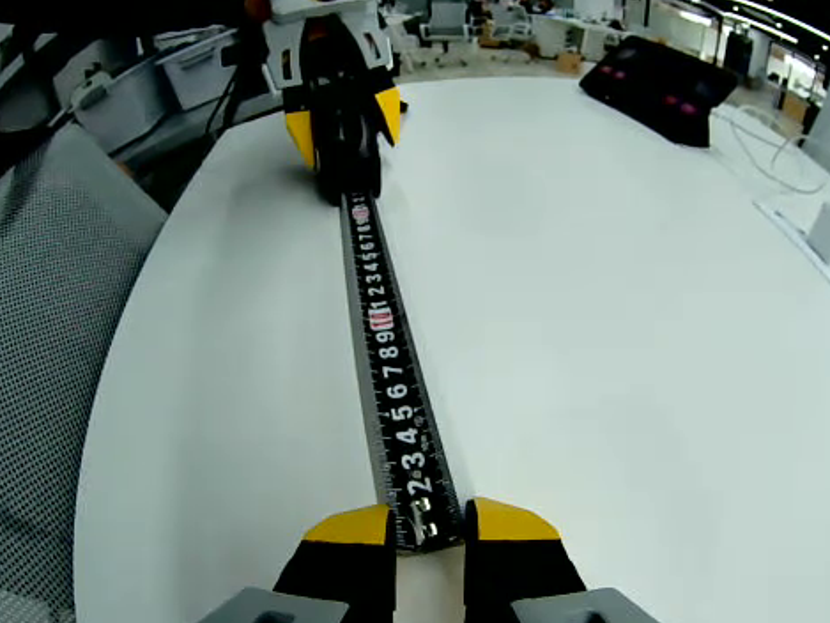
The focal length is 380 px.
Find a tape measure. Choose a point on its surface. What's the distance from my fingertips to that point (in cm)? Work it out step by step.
Where the fingertips would meet: at (443, 490), depth ~ 12.5 cm
Tape measure: at (411, 468), depth ~ 12.4 cm
Ahead = object depth - fingertip depth = 12.4 - 12.5 = -0.1 cm
Right of the fingertips ~ -1.1 cm
Down from the fingertips ~ -1.0 cm
Distance = sqrt(ahead**2 + right**2 + down**2) = sqrt((-0.1)**2 + (-1.1)**2 + (-1.0)**2) = 1.5 cm
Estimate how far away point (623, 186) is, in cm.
26.9
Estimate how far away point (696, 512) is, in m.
0.110
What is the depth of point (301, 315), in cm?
19.3
